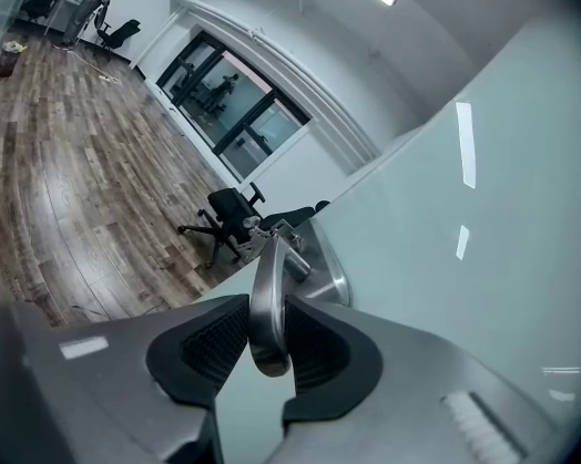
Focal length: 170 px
Of the two, the point at column 263, row 96 and the point at column 116, row 229, which one is farther back?
Answer:
the point at column 263, row 96
Judging from the image, how far is the point at column 278, row 122 from the point at column 247, row 106?
Answer:
~0.62m
Does the point at column 278, row 122 fall at a range of less than 1m from the camera?
Answer:
no
Which is nearer in depth, the point at column 247, row 106 or the point at column 149, row 188?
Answer:
the point at column 149, row 188
distance camera the point at column 288, row 169
Answer:
~2.30m
